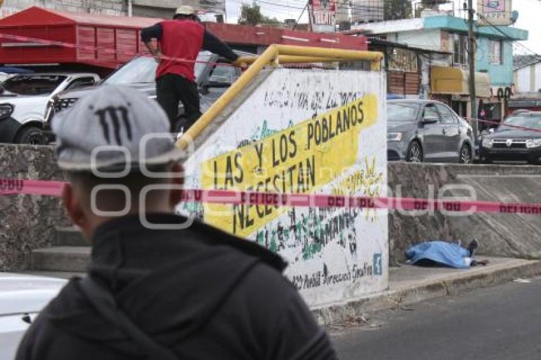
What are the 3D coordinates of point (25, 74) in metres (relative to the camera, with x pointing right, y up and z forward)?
(-4.34, 1.87, 15.74)

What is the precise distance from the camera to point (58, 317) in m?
1.73

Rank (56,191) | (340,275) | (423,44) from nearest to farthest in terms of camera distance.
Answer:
(56,191) → (340,275) → (423,44)

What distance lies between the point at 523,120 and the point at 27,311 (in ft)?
72.9

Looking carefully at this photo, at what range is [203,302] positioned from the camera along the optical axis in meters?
1.68

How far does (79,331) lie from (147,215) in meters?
0.28

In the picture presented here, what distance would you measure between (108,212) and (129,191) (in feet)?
0.20

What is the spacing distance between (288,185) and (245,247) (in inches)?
242

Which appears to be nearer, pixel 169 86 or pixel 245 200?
pixel 245 200

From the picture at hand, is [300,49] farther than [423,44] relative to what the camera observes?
No

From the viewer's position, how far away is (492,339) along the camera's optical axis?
7.48 metres

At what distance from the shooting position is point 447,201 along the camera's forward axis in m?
10.9

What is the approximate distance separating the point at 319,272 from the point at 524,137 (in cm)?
1565

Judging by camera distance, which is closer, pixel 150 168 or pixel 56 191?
pixel 150 168

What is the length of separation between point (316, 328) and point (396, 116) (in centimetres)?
1657

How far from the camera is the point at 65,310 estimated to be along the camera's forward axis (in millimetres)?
1738

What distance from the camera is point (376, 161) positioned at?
9039 mm

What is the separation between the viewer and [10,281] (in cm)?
360

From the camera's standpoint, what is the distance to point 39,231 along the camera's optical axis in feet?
29.5

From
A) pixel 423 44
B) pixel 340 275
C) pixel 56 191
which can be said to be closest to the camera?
pixel 56 191

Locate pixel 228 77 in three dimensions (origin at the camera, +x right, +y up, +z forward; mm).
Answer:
(-615, 1493, 12883)

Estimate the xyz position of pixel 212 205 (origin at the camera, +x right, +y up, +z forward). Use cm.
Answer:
(-48, -21, 735)

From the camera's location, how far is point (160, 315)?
5.49ft
